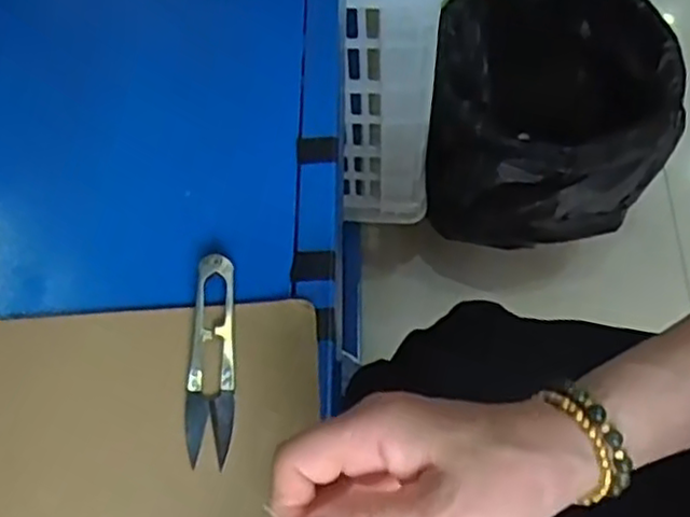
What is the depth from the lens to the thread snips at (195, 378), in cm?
35.8
